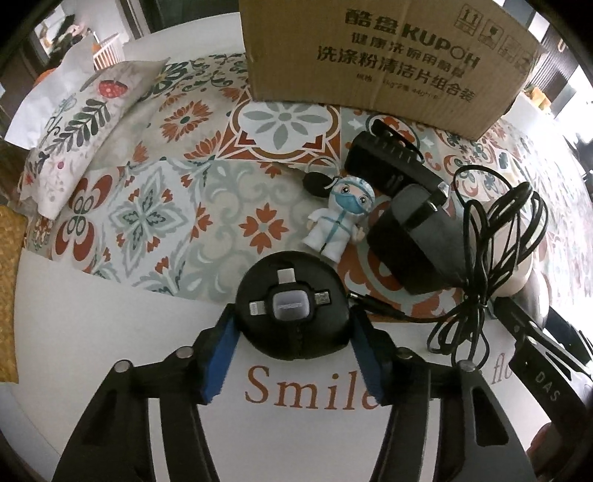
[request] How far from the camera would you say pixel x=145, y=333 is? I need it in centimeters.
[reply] 11.9 centimeters or so.
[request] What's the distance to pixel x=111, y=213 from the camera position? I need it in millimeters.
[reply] I'd estimate 141 millimeters.
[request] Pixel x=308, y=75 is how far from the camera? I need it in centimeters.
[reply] About 13.6 centimeters from the camera.
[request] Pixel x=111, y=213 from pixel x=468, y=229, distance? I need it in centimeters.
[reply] Straight line: 23.6 centimeters.
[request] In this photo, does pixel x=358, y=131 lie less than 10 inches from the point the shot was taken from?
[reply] yes
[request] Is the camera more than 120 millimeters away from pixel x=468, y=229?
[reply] no
